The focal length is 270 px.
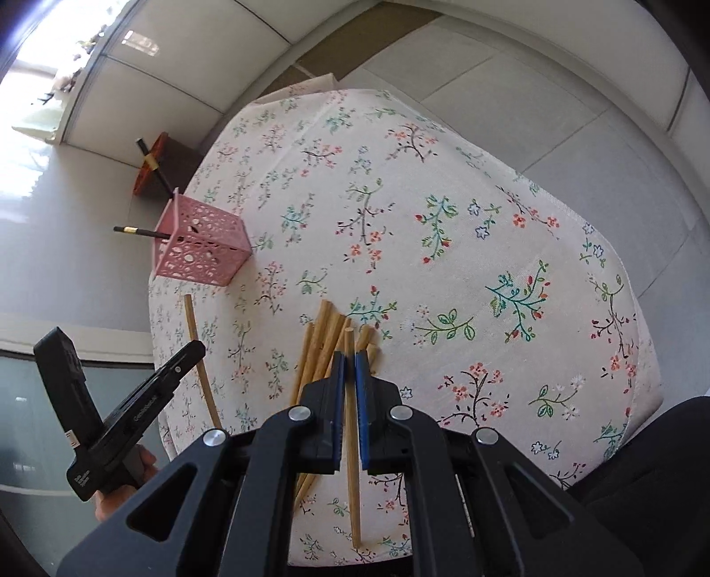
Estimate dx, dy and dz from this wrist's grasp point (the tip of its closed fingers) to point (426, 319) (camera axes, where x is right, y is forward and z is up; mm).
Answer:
(53, 61, 18)

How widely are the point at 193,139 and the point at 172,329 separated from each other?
0.950 metres

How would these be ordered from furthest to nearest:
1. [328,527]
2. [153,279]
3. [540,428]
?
[153,279] → [328,527] → [540,428]

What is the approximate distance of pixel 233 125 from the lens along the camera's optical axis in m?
0.379

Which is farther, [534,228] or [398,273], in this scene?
[398,273]

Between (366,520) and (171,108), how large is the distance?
129.6cm

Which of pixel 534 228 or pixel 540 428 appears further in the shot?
pixel 534 228

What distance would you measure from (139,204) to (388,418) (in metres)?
1.161

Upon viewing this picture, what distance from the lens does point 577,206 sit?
32.9 cm

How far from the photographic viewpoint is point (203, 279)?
29.6 cm

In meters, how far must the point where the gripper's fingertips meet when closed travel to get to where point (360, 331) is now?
0.088

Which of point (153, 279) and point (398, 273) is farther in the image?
point (153, 279)

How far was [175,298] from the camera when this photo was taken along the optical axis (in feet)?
1.385

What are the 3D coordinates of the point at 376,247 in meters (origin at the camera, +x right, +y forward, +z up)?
(0.021, 0.219, 0.037)

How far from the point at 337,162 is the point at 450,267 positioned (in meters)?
0.158

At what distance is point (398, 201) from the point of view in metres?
0.213

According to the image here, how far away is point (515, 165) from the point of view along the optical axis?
392 mm

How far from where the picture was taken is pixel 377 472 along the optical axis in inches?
2.57

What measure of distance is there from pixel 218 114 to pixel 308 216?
104.1 cm

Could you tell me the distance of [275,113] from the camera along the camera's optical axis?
0.333m

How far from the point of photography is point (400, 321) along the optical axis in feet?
0.659

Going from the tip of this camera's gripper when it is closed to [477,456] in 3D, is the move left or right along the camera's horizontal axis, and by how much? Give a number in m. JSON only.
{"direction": "right", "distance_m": 0.033}

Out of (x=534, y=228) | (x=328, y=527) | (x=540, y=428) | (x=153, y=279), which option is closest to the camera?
(x=540, y=428)

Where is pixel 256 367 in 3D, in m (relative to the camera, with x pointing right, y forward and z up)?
(-0.102, 0.279, -0.080)

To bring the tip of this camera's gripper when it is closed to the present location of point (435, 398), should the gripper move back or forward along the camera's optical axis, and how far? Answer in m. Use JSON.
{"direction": "forward", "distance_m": 0.049}

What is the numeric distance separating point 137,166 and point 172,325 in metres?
0.971

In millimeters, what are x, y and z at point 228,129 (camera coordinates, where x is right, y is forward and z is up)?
(-214, 385, 288)
